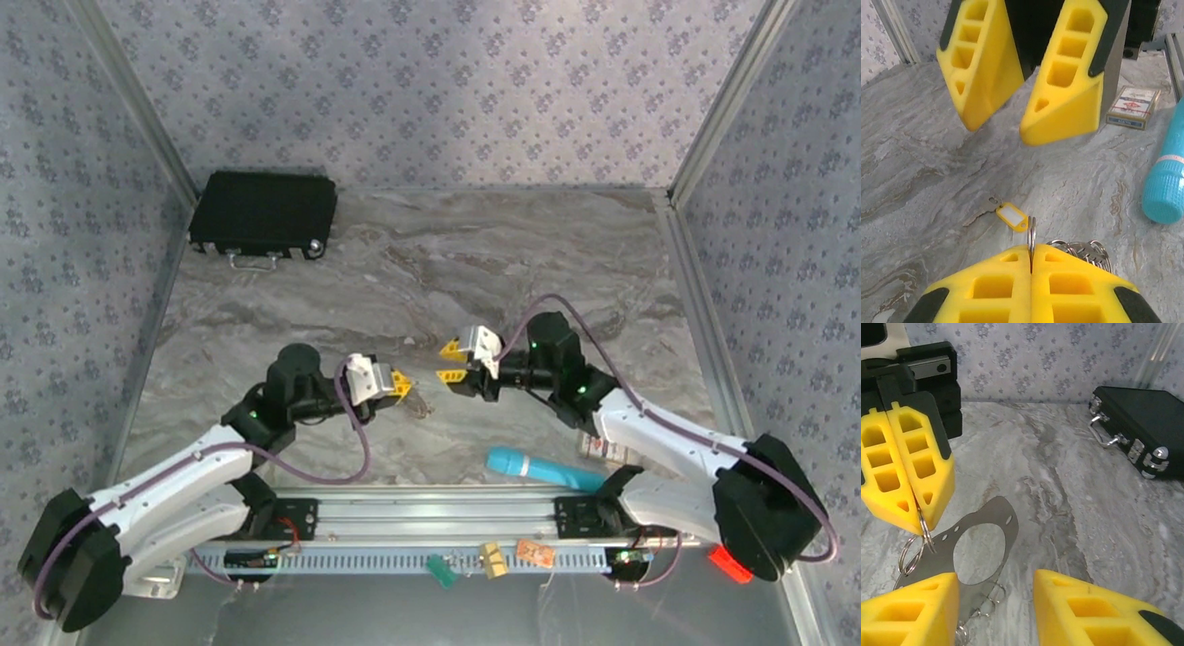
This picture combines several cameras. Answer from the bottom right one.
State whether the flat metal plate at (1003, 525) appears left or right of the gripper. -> Right
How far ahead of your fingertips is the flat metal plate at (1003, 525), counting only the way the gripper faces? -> 23.4 centimetres
